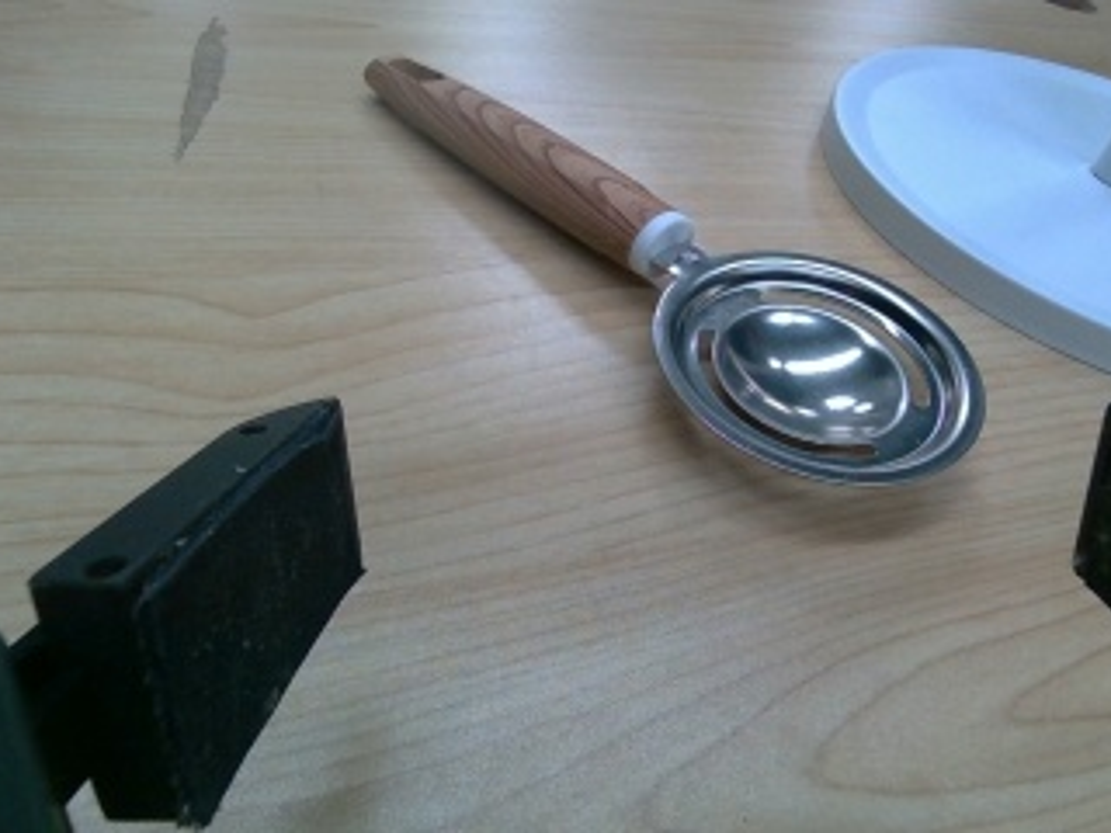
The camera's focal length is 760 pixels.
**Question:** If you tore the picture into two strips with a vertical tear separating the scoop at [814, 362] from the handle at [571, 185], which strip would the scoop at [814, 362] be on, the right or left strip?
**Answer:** right

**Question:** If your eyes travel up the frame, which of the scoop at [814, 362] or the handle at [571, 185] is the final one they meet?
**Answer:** the handle

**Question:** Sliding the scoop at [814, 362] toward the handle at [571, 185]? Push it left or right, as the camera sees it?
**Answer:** left

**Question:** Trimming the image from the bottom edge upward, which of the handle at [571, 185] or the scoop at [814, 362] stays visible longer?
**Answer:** the handle

